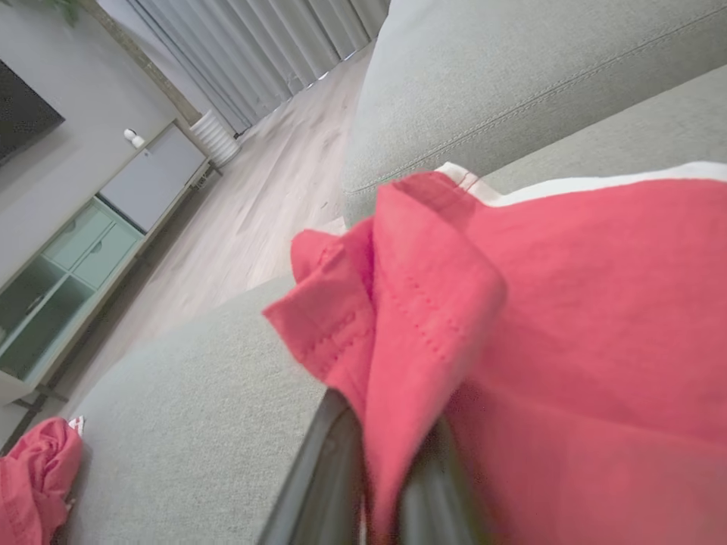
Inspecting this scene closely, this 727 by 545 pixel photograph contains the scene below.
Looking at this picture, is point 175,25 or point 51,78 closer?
point 51,78

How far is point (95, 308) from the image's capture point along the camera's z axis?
6.243ft

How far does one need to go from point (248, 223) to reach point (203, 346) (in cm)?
155.2

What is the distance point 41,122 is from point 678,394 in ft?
10.019

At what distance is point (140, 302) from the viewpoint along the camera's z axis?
6.598 feet

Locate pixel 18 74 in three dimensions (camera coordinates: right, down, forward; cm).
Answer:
(-207.7, -119.4, 230.2)

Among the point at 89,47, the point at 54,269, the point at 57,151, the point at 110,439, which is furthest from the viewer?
the point at 89,47

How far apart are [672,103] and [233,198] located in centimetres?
235.0

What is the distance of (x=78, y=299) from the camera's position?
195.5 centimetres

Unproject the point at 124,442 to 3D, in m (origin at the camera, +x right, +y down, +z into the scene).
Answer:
(-0.200, 0.142, 0.304)

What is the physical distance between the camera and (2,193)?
2014 mm

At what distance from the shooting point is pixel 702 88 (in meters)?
0.216

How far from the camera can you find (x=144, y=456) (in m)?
0.269

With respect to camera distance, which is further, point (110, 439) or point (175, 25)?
point (175, 25)

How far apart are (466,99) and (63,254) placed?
7.008ft

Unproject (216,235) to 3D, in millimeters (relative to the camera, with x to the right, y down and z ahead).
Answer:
(-779, -192, 2024)

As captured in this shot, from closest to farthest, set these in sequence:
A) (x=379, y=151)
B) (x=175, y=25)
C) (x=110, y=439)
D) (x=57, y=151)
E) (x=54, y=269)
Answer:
1. (x=110, y=439)
2. (x=379, y=151)
3. (x=54, y=269)
4. (x=57, y=151)
5. (x=175, y=25)

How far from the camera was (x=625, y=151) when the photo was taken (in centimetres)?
20.6

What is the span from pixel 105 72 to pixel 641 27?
11.587 feet

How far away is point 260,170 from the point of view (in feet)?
7.944

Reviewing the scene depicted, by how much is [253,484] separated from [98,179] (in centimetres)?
295.2

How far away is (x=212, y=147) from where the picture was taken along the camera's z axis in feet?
10.411
